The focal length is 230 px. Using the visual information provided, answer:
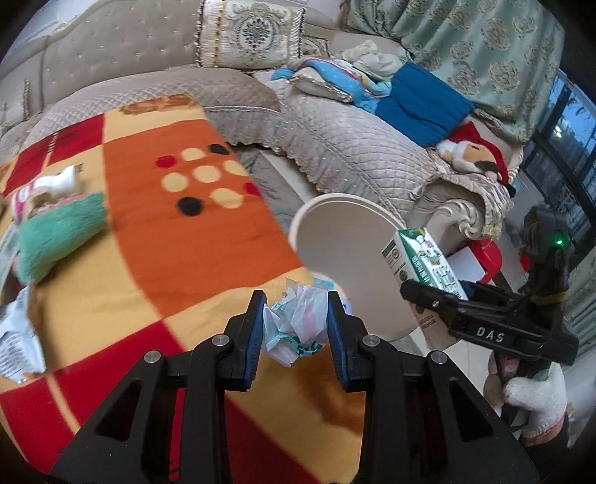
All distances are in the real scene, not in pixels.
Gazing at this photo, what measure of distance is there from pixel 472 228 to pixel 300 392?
23.76 inches

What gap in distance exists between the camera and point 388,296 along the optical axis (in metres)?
0.443

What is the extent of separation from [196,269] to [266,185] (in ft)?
2.920

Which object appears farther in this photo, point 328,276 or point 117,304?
point 328,276

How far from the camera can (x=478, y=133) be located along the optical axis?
0.744 meters

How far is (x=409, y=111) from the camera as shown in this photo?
2.793 feet

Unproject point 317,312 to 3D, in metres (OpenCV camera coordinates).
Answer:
(0.012, 0.035, 0.112)

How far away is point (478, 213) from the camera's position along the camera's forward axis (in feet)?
1.505

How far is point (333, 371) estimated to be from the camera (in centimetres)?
15.7

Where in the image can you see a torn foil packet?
(18, 346)

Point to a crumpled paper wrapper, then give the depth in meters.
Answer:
(294, 328), 0.104 meters

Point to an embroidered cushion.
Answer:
[253,33]

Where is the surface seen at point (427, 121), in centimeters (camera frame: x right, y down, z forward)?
(60.7, -55.6, 81.7)

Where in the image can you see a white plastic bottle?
[60, 182]

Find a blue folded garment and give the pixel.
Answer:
[421, 108]

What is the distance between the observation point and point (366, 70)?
0.911 metres

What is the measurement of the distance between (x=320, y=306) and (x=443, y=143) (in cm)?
107.7

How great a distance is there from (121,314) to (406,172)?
771mm

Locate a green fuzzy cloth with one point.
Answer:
[56,238]

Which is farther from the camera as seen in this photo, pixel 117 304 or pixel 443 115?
pixel 443 115

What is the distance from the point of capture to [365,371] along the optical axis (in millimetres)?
67

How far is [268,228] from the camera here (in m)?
0.230
